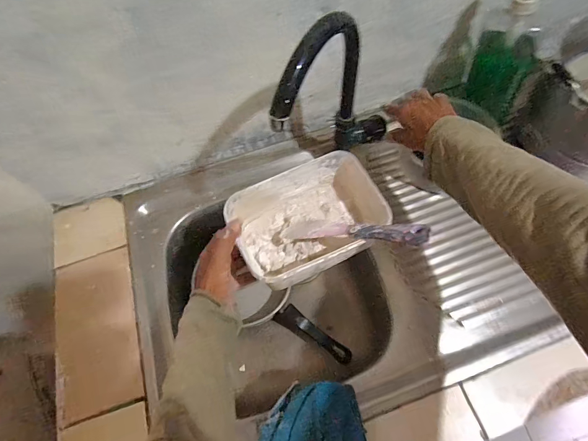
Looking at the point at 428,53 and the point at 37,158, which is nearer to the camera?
the point at 37,158

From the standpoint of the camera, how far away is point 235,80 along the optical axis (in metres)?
0.556

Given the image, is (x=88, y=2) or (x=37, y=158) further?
(x=37, y=158)

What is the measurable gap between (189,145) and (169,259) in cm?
20.9

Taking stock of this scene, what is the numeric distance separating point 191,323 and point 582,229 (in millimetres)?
387

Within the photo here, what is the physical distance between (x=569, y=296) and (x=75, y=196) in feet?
2.399

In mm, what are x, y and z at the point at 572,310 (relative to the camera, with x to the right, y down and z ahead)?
(228, 73, 275)

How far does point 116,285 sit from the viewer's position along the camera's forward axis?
0.588m

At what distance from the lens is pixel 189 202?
2.203 feet

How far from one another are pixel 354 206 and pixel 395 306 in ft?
0.577

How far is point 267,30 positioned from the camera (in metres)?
0.501

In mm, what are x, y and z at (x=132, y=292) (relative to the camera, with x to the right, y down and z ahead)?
(-264, 118, 587)

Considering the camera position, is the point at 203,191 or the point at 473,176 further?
the point at 203,191

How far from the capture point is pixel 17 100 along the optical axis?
470 millimetres

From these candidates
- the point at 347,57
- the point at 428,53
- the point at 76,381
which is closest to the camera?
the point at 347,57

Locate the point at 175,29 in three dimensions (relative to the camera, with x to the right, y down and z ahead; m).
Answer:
(-0.155, -0.251, 0.467)

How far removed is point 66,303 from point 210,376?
33.2cm

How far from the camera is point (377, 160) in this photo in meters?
0.700

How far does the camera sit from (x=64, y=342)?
54.3cm

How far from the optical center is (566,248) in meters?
0.285

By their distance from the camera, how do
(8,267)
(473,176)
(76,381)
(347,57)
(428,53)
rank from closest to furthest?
(473,176), (347,57), (76,381), (428,53), (8,267)

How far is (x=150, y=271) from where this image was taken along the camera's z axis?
0.611 metres

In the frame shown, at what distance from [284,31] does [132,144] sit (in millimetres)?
311
